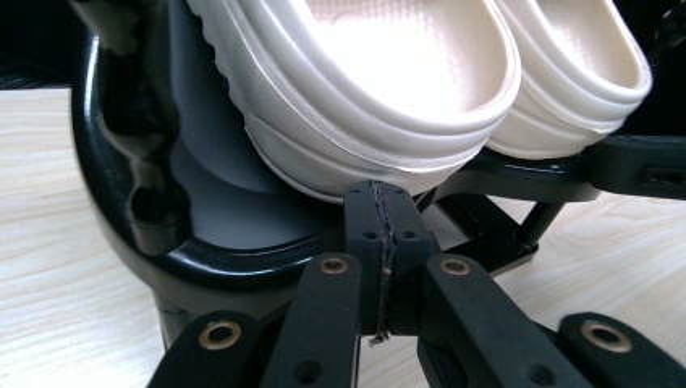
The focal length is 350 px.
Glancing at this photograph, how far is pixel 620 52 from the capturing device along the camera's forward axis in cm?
16.5

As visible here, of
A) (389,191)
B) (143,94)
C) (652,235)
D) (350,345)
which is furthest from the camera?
(652,235)

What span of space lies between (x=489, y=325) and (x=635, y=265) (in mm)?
335

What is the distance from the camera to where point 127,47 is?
6.8cm

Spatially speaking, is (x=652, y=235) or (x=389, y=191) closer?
(x=389, y=191)

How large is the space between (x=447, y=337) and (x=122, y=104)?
0.265ft

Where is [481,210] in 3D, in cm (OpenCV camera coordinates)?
(11.7, 1.4, 29.7)

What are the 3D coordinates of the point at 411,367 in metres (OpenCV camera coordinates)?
(0.039, 0.098, 0.198)

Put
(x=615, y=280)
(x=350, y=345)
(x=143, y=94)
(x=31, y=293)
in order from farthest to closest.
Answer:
(x=615, y=280) → (x=31, y=293) → (x=143, y=94) → (x=350, y=345)

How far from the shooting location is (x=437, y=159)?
111 millimetres

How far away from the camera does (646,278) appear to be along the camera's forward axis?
28.8cm

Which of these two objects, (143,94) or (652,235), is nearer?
(143,94)

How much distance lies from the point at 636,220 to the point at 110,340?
0.454m

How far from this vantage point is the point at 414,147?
0.099 m

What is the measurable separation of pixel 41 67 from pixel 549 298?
1874mm

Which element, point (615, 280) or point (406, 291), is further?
point (615, 280)

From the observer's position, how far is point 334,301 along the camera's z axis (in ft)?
0.203

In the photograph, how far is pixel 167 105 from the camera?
0.080 metres

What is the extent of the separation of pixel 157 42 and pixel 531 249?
0.283m

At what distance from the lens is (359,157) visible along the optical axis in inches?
3.90

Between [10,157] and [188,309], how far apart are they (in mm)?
279

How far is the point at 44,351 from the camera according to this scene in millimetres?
173

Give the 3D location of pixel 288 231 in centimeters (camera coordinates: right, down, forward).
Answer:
(-1.6, 1.1, 10.5)
